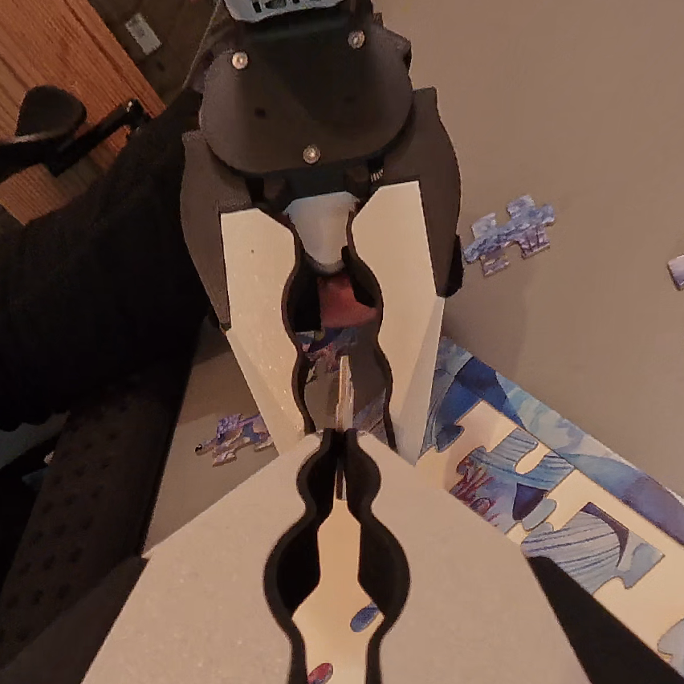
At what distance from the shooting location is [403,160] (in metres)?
0.240

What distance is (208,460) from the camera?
37.1 cm

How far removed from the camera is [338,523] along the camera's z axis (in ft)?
0.947

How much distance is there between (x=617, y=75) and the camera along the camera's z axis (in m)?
0.405

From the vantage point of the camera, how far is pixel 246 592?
0.082m

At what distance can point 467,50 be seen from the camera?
0.522 meters

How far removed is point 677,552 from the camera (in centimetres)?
20.6

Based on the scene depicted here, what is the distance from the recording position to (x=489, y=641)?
7.4 centimetres

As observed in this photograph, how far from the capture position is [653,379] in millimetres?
259
